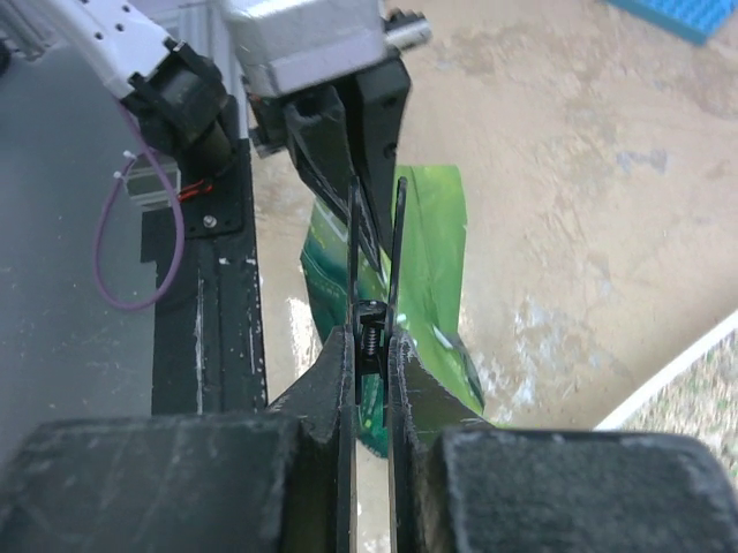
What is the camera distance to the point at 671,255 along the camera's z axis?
454 millimetres

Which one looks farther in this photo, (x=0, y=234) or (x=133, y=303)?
(x=0, y=234)

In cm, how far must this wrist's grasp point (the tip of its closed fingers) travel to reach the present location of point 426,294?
15.2

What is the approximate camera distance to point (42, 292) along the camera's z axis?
0.487m

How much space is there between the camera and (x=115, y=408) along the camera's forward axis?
432 millimetres

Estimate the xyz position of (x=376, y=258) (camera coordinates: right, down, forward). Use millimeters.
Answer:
(-1, -14, 262)

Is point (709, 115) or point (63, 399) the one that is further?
point (709, 115)

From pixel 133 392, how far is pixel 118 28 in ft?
1.071

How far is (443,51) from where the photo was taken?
0.586 m

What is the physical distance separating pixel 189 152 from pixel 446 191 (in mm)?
294

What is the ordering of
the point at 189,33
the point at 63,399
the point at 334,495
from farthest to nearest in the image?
the point at 189,33
the point at 63,399
the point at 334,495

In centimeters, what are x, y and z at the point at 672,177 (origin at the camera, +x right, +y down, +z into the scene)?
(32.1, -11.5, 48.8)

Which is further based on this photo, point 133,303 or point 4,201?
point 4,201

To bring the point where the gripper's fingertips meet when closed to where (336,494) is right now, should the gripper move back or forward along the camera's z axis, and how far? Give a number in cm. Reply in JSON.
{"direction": "back", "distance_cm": 9.3}

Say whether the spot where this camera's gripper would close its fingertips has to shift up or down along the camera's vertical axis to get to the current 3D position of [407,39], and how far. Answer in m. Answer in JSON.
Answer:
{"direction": "up", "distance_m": 0.118}

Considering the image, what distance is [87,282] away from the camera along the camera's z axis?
488 mm

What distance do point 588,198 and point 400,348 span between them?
0.440 m

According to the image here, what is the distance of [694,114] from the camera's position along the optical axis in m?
0.517

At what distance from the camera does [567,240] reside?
47.0 centimetres

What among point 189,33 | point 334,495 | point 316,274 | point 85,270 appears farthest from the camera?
point 189,33

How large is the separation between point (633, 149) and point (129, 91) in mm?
517

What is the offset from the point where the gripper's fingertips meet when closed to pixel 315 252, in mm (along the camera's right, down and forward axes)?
(-43, -40, 172)

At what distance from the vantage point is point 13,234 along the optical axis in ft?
1.704

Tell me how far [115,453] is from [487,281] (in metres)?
0.447

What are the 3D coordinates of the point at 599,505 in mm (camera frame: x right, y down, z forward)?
(15, 15, 30)

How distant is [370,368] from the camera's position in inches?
5.37

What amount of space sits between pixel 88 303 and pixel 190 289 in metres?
0.113
